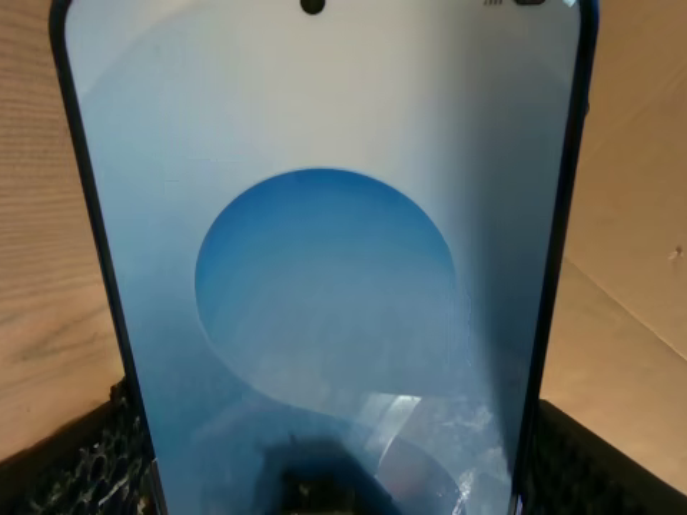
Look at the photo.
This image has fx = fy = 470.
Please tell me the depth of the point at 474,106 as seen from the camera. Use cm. about 6.7 cm
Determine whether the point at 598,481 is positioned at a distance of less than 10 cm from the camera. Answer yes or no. yes
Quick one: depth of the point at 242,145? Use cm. about 7.0 cm
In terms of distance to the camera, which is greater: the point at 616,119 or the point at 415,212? the point at 616,119
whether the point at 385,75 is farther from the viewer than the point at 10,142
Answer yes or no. no
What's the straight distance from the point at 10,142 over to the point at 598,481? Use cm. about 21.3 cm
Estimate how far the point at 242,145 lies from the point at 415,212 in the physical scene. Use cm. about 2.9 cm
